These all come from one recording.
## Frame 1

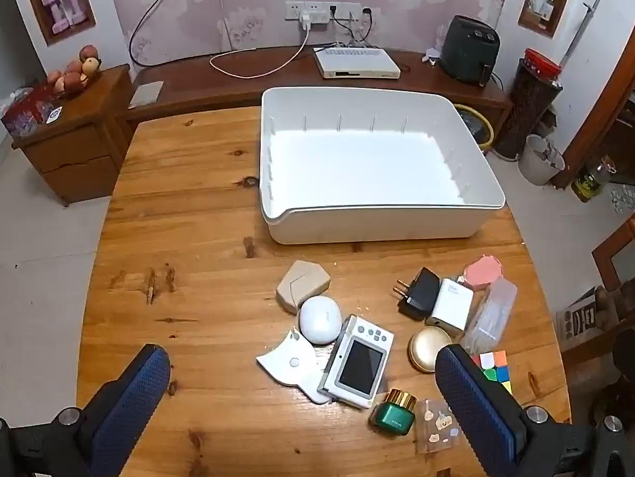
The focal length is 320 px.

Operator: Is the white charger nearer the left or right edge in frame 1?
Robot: Right
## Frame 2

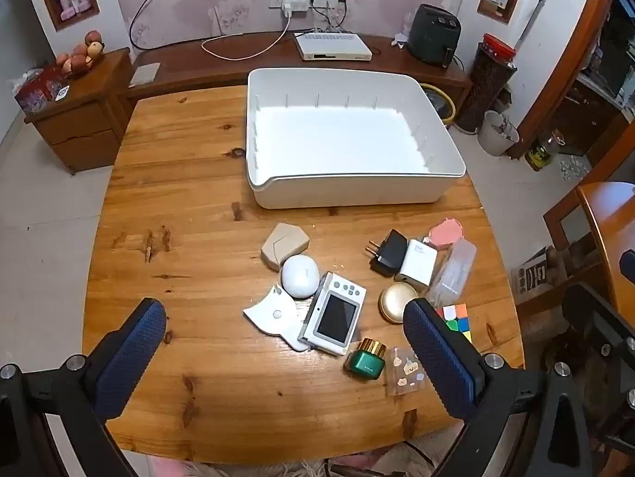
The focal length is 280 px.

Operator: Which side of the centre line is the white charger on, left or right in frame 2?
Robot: Right
